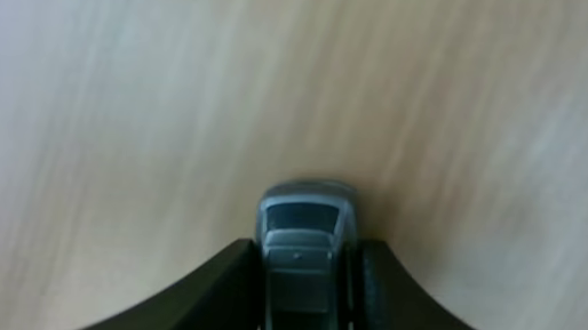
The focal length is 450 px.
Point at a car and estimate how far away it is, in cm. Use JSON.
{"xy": [307, 217], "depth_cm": 10.4}
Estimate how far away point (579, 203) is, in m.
0.116
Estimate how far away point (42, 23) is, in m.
0.118
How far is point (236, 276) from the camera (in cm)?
9.5
